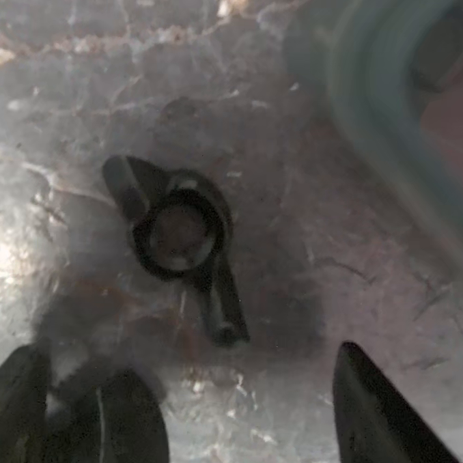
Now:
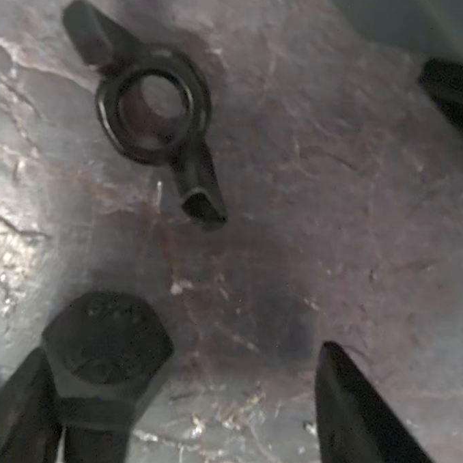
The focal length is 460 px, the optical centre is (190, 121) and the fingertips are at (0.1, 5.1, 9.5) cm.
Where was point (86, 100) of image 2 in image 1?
[116, 221]
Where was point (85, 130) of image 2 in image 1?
[115, 245]
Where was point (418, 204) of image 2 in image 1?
[424, 308]
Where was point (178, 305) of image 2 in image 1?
[200, 402]
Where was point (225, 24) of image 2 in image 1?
[244, 151]
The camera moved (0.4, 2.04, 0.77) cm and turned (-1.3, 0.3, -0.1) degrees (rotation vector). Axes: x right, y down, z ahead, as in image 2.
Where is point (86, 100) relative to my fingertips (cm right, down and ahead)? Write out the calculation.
Match in image 1: (116, 221)
Lens distortion: small
With the camera's turn undone = (116, 221) rotated by (1.3, -0.3, 0.1) degrees = (114, 210)
Shift in y = 210 - 100 = 110 px
Pixels from centre = 210 - 121 = 89 px
Depth = (focal length * move down - pixels from centre * move ahead) / shift = (460 * 2.04 - 89 * 0.77) / 110 = (938.4 - 68.53) / 110 = 869.87 / 110 = 7.9 cm
Right of the camera = (x - centre x) * depth / focal length = (86 - 190) * 7.9 / 460 = -1.8 cm
Down from the camera = (y - centre y) * depth / focal length = (100 - 121) * 7.9 / 460 = -0.4 cm
From the fingertips = (right, down, depth) - fingertips = (-1.8, -0.4, 7.9) - (0.1, 5.1, 9.5) = (-1.9, -5.5, -1.6) cm
If I closed now, would that point be between the fingertips? no
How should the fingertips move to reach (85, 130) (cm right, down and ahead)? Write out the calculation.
Match in image 1: (115, 245)
Lens distortion: small
With the camera's turn undone = (115, 245) rotated by (1.3, -0.3, 0.1) degrees = (113, 234)
Shift in y = 234 - 130 = 104 px
Pixels from centre = 234 - 121 = 113 px
Depth = (focal length * move down - pixels from centre * move ahead) / shift = (460 * 2.04 - 113 * 0.77) / 104 = (938.4 - 87.01) / 104 = 851.39 / 104 = 8.2 cm
Right of the camera = (x - centre x) * depth / focal length = (85 - 190) * 8.2 / 460 = -1.9 cm
Down from the camera = (y - centre y) * depth / focal length = (130 - 121) * 8.2 / 460 = 0.2 cm
From the fingertips = (right, down, depth) - fingertips = (-1.9, 0.2, 8.2) - (0.1, 5.1, 9.5) = (-2.0, -4.9, -1.3) cm
If I closed now, would that point be between the fingertips? no
